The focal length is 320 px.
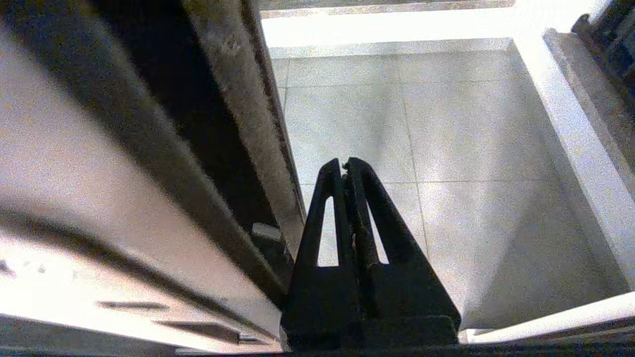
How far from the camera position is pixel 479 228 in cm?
128.4

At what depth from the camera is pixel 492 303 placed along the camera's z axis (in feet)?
3.746

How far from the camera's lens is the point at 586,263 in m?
1.175

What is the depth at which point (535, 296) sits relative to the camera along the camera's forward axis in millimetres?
1140

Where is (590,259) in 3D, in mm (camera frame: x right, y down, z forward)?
(1014, 307, 1179)

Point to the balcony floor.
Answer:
(436, 124)

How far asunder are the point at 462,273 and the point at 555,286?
1.076 ft

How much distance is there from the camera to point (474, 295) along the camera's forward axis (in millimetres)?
1160

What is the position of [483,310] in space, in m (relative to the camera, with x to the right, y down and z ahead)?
(0.587, 0.478, 1.133)

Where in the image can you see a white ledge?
(575,129)

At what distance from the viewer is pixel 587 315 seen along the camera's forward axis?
579 millimetres

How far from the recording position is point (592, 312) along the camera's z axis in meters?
0.563

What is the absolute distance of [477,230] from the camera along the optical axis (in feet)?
4.205
